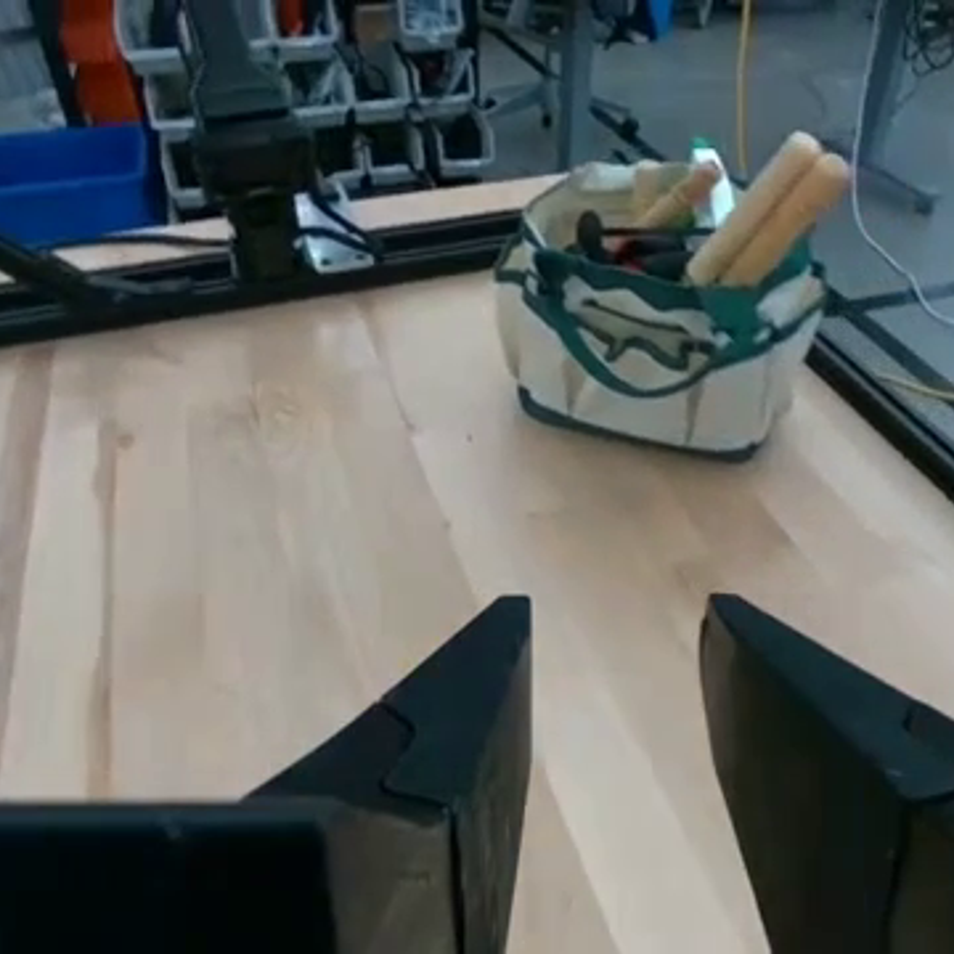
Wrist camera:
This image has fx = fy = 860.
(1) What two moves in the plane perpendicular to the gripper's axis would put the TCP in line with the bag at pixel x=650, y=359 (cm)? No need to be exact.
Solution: To line the gripper up with the bag at pixel x=650, y=359 in its own frame, it should move 6 centimeters to the right and 5 centimeters down.
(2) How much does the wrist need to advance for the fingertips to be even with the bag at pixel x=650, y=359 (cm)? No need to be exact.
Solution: For the fingertips to be even with the bag, the arm must advance 38 centimeters.
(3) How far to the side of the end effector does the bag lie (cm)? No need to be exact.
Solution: The sideways correction needed to align the end effector with the bag is 6 centimeters to the right.
